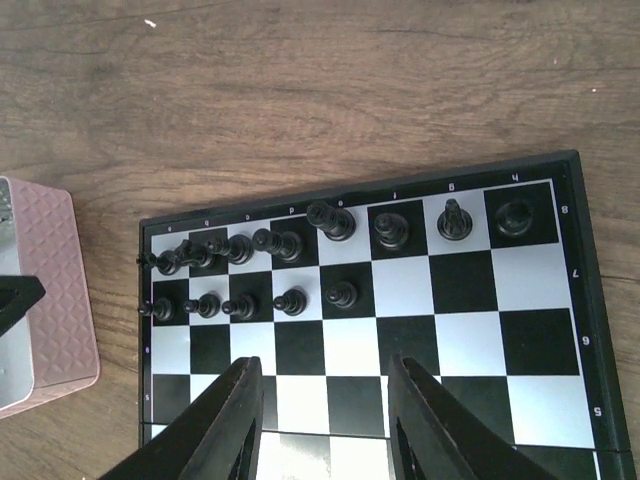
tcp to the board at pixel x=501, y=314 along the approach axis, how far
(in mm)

91 millimetres

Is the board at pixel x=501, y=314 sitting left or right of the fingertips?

Right

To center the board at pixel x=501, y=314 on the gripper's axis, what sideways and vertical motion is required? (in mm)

Right 90 millimetres / down 46 millimetres

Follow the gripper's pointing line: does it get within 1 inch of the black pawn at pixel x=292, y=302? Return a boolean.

False

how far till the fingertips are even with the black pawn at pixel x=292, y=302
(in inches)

4.6 inches

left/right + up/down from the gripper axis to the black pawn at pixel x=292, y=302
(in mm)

Left 18 millimetres / down 57 millimetres

